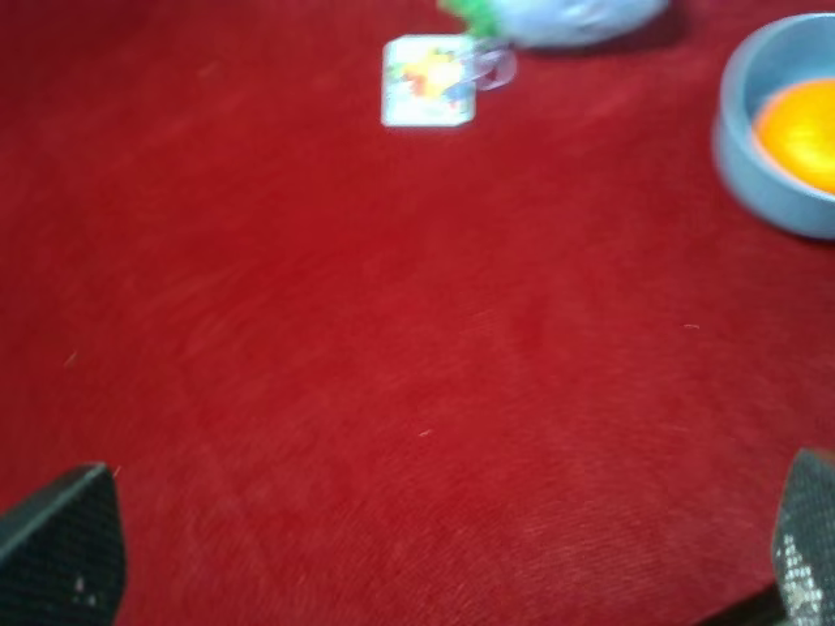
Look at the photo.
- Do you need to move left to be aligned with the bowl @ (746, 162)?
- No.
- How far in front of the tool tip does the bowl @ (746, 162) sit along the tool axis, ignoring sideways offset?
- 12.1 inches.
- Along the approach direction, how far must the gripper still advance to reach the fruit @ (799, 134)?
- 11.7 inches.
